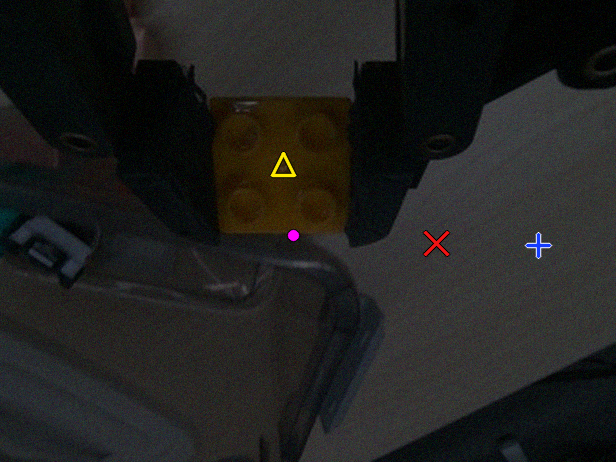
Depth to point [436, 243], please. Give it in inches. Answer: 12.4 in.
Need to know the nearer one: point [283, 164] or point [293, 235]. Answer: Point [283, 164].
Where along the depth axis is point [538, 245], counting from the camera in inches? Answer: 12.6 in.
